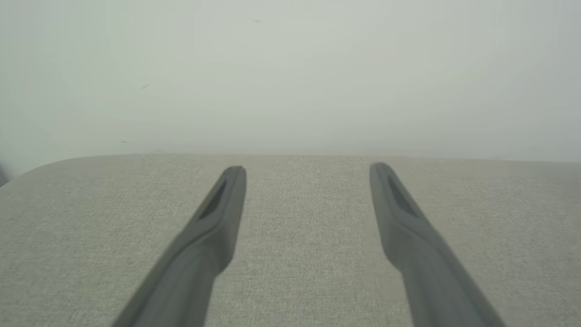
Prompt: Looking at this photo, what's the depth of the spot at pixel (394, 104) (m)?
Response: Approximately 0.583 metres

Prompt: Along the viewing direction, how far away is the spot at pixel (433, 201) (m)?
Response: Approximately 0.349 metres

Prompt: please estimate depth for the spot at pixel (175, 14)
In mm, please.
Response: Approximately 526 millimetres

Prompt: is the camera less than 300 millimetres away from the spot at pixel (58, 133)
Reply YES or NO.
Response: NO

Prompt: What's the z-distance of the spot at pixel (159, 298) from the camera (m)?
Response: Approximately 0.065 metres

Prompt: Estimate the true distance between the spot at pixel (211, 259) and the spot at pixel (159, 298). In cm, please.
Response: Approximately 1.7 centimetres

